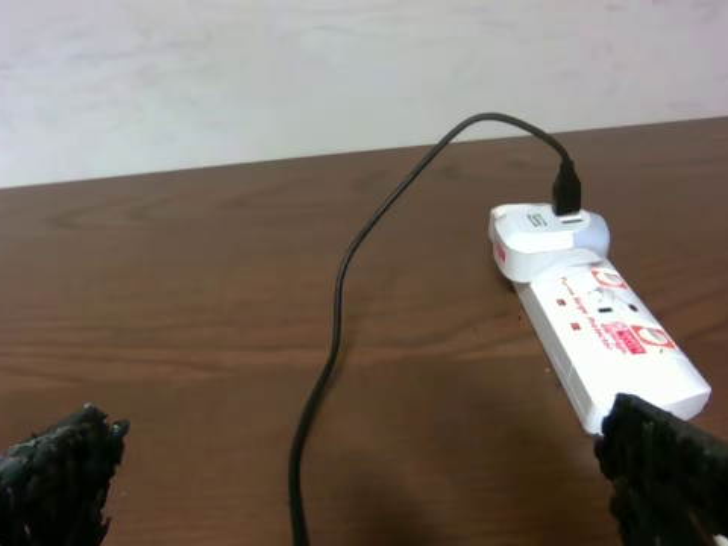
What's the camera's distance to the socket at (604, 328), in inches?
roughly 11.4 inches
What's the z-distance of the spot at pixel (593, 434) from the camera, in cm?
roughly 26.3 centimetres
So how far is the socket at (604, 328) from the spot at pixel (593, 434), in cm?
roughly 6.2 centimetres
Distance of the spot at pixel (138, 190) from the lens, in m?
roughly 0.563 metres
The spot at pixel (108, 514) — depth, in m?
roughly 0.245 metres
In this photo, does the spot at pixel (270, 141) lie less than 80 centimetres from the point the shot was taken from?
yes
